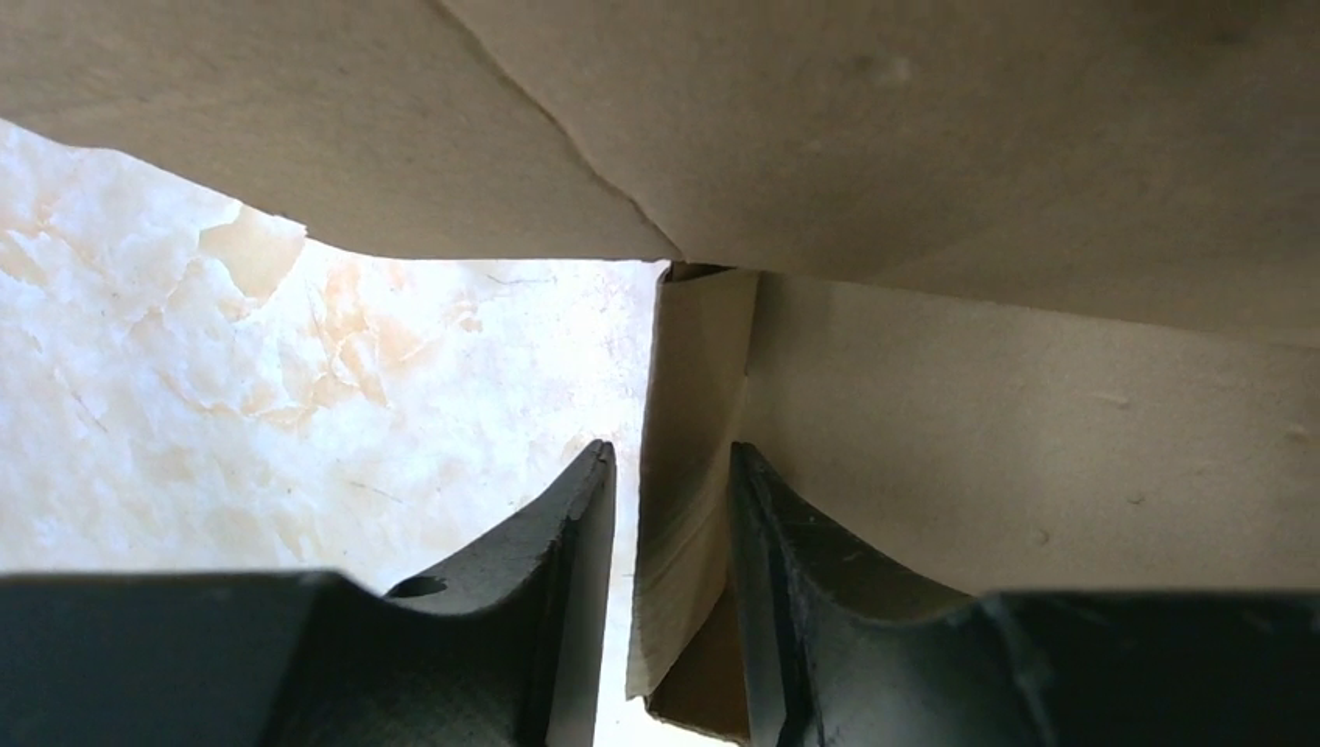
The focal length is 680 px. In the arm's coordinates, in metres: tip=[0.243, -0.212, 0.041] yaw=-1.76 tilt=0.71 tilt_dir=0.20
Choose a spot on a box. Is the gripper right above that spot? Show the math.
Box: pixel (1107, 338)
Where the gripper would land: (670, 460)
Gap right in the picture: about 0.088 m
Gap up in the picture: about 0.027 m
Picture right, in the arm's axes = (cos(yaw), sin(yaw)) = (cos(-1.76), sin(-1.76)) = (-0.188, -0.982)
Picture up, in the arm's axes = (-sin(yaw), cos(yaw)) = (0.982, -0.188)
Move = gap right * picture right + gap up * picture up = 0.088 * (-0.188, -0.982) + 0.027 * (0.982, -0.188) = (0.010, -0.091) m
Target = tip + move = (0.243, -0.212) + (0.010, -0.091) = (0.253, -0.303) m
Length of the move = sqrt(0.010^2 + (-0.091)^2) = 0.092 m
Lined up (within 0.02 m)? 0.092 >= 0.02, so no
